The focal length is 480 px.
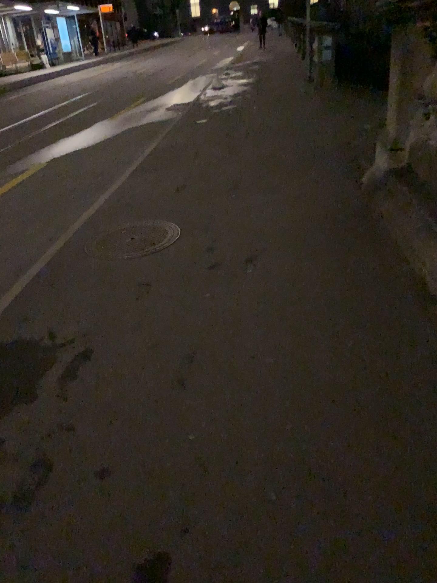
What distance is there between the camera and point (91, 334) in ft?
8.38

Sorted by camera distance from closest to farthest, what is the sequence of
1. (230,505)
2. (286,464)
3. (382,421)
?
1. (230,505)
2. (286,464)
3. (382,421)

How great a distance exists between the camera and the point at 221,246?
339 cm

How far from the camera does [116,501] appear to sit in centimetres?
161

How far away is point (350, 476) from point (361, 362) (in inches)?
24.2

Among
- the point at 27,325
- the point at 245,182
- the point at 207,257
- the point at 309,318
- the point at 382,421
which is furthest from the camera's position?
the point at 245,182

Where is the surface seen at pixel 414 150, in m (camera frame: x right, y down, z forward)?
(1.34, -0.92, 3.28)

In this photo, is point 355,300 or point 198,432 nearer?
point 198,432

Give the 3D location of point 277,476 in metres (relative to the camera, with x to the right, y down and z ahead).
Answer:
(0.20, 0.64, 1.63)

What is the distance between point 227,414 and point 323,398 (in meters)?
0.39

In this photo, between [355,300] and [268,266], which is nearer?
[355,300]

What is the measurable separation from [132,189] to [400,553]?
164 inches

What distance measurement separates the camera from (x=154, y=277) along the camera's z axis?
3.06 metres

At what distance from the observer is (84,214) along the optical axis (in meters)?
4.44

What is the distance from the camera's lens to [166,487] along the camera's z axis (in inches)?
64.6

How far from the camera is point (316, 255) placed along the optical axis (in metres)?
3.08

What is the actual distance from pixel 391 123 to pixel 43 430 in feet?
9.69

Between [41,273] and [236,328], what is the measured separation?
1.64 meters

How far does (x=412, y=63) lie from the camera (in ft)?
10.6

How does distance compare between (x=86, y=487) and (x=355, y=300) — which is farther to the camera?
(x=355, y=300)

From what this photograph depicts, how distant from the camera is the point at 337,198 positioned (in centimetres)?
392

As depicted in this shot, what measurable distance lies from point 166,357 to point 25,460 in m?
0.74

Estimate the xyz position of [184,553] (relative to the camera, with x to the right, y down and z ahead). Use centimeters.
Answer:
(-10, 79, 142)
